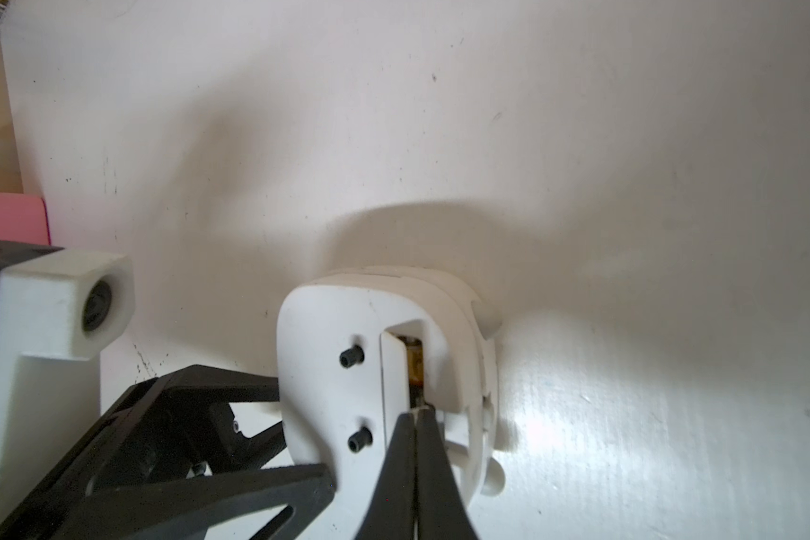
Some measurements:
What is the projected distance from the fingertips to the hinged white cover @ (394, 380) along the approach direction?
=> 1.5cm
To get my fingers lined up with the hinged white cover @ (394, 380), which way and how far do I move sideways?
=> left 0.5cm
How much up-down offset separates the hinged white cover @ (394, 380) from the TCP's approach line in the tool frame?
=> up 0.4cm
